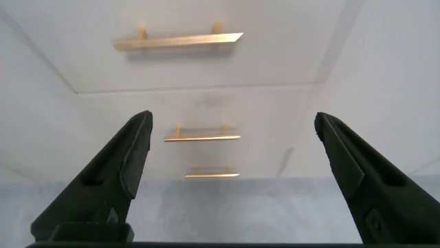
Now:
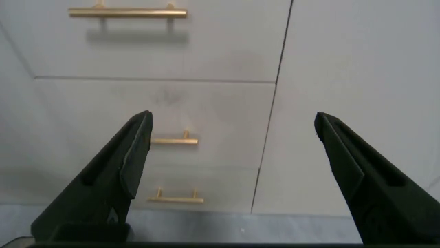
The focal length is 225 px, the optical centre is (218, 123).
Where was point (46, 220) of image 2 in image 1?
on the gripper
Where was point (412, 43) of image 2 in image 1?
[422, 54]
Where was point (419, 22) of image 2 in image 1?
[430, 39]
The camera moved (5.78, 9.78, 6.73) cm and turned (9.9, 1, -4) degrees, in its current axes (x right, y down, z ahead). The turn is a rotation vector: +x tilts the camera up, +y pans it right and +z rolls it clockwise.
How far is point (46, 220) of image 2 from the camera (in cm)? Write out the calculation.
Match in image 1: it moves with the camera, so can't triangulate
Depth by eye ≈ 6.3 cm
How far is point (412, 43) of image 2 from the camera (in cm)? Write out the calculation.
Match in image 1: (422, 54)
Lens distortion: small
Without the rotation = (422, 54) rotated by (-9.9, -1, 4) degrees = (412, 109)
Shift in y = 109 - 43 = 66 px
Pixels from centre = 109 - 123 = -14 px
Depth = (focal length × move down - pixels from centre × move ahead) / shift = (225 × 9.78 - (-14) × 6.73) / 66 = (2200.5 - (-94.22)) / 66 = 2294.72 / 66 = 34.8 cm
